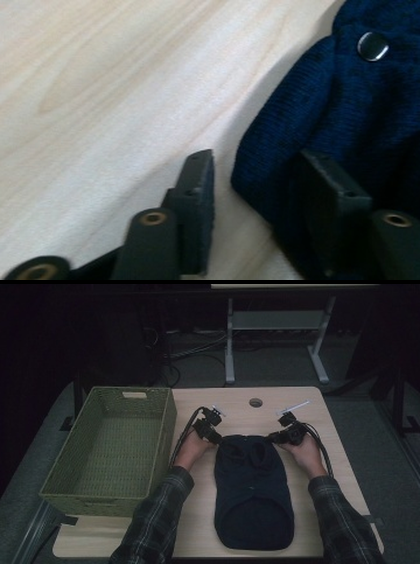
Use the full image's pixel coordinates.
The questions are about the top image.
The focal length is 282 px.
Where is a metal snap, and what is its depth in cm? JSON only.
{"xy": [373, 44], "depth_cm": 10.3}
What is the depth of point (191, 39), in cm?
12.9
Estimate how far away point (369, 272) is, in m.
0.066
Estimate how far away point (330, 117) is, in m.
0.099
